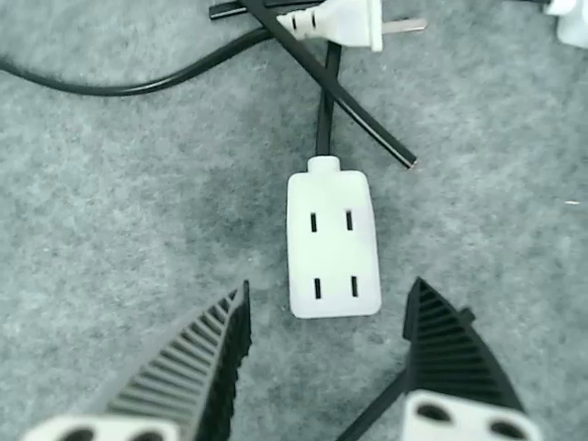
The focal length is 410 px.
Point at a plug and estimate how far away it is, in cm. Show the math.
Pixel: (333, 270)
Edges: (328, 157), (336, 316)
Apparent size = √((336 − 328)² + (316 − 157)²) = 159 px
Real size ≈ 5.7 cm
Distance = focal length × real size / apparent size = 410 × 5.7 / 159 = 14.7 cm
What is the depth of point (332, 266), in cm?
13.8
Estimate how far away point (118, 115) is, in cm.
15.8
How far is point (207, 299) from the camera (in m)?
0.16
